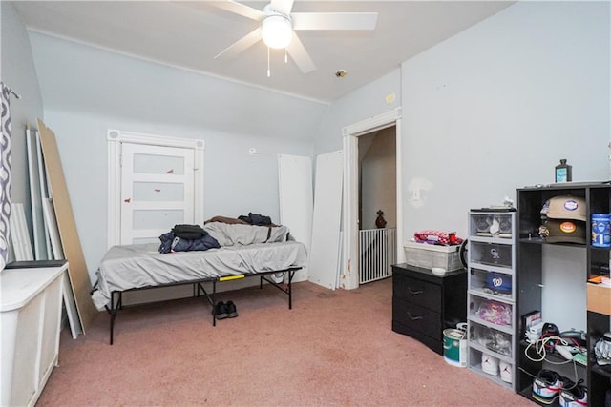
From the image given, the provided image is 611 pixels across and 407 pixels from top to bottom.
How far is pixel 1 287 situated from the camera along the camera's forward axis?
4.81 feet

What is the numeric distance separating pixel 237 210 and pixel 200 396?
2597 mm

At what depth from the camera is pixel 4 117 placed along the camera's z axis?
1864 mm

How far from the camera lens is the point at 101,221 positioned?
323 centimetres

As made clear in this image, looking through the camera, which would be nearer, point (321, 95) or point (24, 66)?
point (24, 66)

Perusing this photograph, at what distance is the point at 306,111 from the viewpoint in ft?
14.1

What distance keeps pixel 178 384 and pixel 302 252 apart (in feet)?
5.97

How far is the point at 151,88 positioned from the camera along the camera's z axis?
3.23m

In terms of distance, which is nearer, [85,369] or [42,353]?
[42,353]

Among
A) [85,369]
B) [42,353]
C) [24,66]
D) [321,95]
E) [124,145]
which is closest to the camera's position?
[42,353]

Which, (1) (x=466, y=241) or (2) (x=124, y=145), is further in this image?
(2) (x=124, y=145)

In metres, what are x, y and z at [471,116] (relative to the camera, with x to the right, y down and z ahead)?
(1.46, -0.77, 2.49)

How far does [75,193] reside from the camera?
3.10 m

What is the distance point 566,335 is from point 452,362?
737mm

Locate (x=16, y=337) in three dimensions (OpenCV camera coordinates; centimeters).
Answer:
(-133, 62, 131)

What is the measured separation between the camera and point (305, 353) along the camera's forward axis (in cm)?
226

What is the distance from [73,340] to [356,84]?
13.2 feet

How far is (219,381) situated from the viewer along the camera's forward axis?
1.90 m

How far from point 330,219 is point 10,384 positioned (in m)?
3.36

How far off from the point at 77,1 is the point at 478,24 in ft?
10.5

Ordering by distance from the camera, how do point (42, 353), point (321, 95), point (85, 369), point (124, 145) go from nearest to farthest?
point (42, 353)
point (85, 369)
point (124, 145)
point (321, 95)

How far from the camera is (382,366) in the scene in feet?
6.81

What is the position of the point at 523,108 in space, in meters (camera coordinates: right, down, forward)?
(1.66, -0.73, 2.15)
